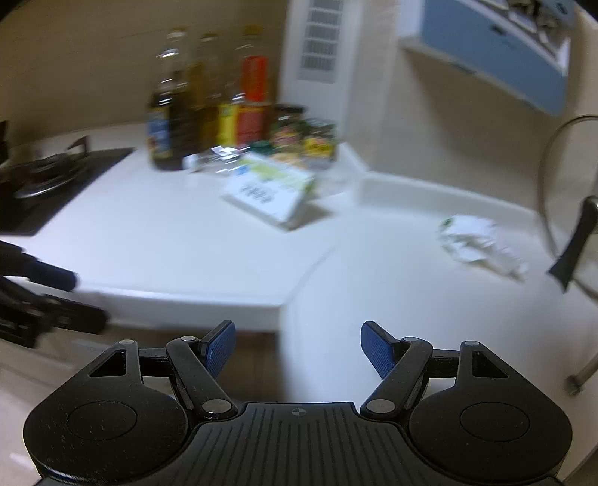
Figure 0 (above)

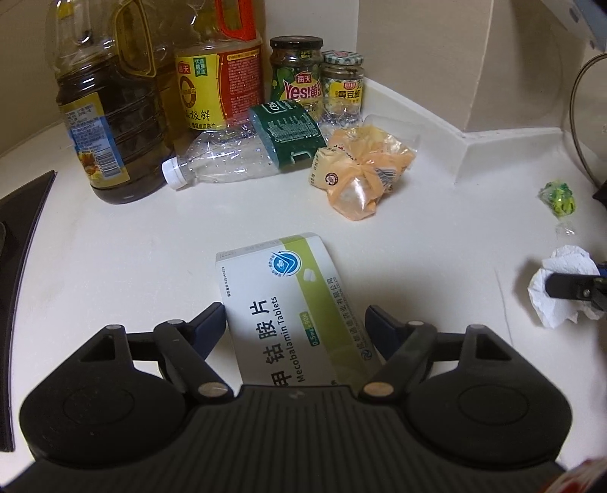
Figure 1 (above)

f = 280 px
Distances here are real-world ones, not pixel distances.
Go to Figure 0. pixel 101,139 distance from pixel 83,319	30 inches
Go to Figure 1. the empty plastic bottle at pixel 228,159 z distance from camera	11 inches
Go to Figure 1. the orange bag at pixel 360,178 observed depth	9 inches
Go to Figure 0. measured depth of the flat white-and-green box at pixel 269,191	14 inches
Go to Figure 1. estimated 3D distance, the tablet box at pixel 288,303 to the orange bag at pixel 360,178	5 inches
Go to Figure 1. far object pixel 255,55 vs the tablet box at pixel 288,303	pixel 255,55
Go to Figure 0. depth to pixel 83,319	5 inches
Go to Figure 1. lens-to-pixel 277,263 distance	7 inches
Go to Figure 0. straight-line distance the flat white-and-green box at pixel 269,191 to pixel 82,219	11 inches
